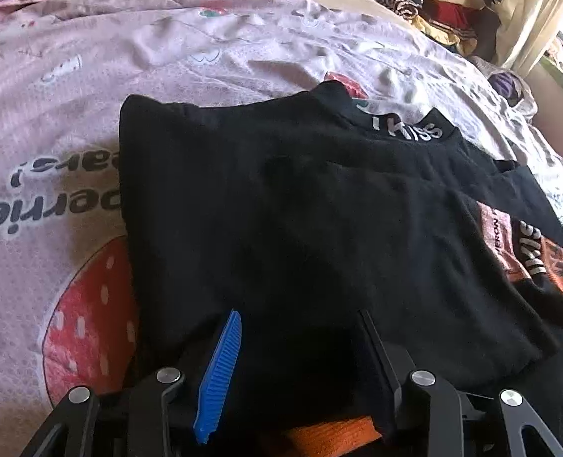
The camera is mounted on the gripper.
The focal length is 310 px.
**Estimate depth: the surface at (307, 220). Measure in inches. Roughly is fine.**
about 6 in

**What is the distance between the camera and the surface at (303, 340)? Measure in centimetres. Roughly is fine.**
about 11 cm

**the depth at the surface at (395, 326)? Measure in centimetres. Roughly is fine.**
about 12 cm

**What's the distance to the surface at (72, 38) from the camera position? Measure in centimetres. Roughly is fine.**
about 24 cm

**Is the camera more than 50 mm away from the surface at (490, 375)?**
yep

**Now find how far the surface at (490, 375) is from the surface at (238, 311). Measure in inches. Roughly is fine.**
about 5 in

